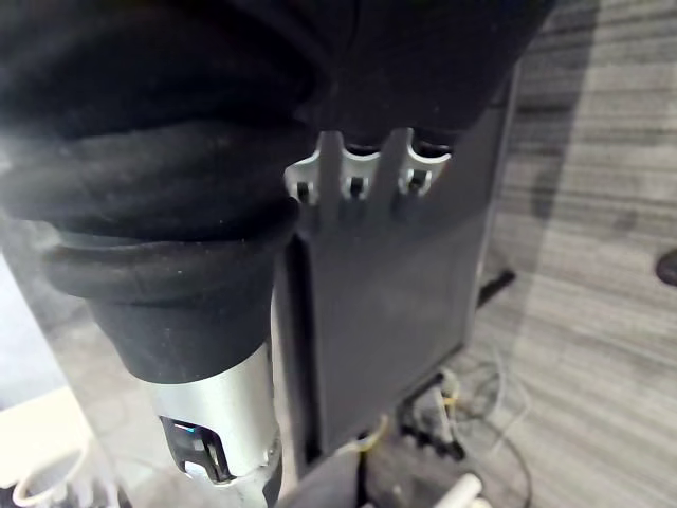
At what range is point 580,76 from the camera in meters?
0.51

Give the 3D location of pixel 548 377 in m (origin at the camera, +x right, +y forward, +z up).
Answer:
(0.486, 0.719, -0.243)

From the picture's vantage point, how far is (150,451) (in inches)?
9.28

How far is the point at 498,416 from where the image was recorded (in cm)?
85.1

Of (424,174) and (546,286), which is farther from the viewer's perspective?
(546,286)

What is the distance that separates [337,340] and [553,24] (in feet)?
2.02

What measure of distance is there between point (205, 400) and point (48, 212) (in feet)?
0.14

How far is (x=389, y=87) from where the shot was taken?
0.225 ft

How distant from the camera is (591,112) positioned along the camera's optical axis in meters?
0.52

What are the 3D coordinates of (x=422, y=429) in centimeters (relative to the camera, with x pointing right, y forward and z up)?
(29.4, 103.1, -51.4)

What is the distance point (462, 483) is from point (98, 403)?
1.08 meters

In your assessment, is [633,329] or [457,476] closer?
[633,329]

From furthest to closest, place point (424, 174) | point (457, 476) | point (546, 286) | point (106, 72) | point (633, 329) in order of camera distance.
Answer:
point (457, 476), point (546, 286), point (633, 329), point (424, 174), point (106, 72)

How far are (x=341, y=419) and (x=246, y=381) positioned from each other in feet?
1.18

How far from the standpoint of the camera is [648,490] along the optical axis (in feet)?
2.04

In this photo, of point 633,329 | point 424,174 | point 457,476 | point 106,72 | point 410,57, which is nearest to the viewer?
point 106,72

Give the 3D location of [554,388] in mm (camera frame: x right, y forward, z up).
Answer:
(497, 714, -267)

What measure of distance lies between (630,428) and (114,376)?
0.87 m

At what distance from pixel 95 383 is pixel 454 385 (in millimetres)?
913

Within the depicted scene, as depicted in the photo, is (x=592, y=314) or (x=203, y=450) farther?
(x=592, y=314)

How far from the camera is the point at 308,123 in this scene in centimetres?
6.0

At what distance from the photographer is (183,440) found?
2.65 inches

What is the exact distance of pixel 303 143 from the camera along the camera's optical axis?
0.06 m
